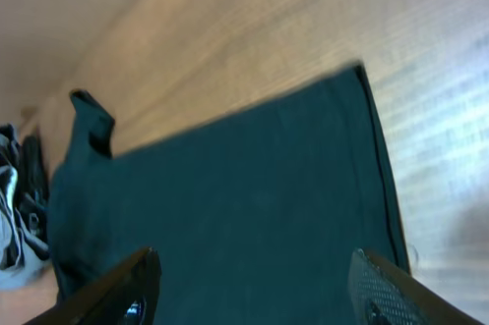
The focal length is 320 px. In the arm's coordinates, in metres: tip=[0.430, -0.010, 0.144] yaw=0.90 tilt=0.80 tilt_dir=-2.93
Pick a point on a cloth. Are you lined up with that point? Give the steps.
Cloth: at (258, 195)
Going straight down, the gripper lands at: (394, 207)
Gap right in the picture ≈ -0.118 m
Gap up in the picture ≈ -0.001 m
Picture right, in the arm's axes = (cos(yaw), sin(yaw)) = (cos(0.90), sin(0.90)) = (0.622, 0.783)
Picture up, in the arm's axes = (-sin(yaw), cos(yaw)) = (-0.783, 0.622)
Move = gap right × picture right + gap up × picture up = -0.118 × (0.622, 0.783) + (-0.001) × (-0.783, 0.622) = (-0.073, -0.093) m
Target = tip + move = (0.430, -0.010) + (-0.073, -0.093) = (0.357, -0.103) m
Length of the move = √((-0.073)² + (-0.093)²) = 0.118 m
Lined up (within 0.02 m)? 0.118 ≥ 0.02, so no
